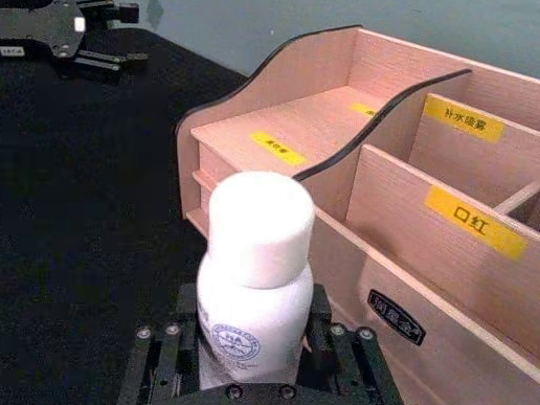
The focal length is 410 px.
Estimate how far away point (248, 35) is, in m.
0.616
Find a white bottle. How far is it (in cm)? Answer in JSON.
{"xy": [254, 275], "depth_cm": 12.3}
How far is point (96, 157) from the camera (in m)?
0.435
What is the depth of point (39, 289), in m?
0.287
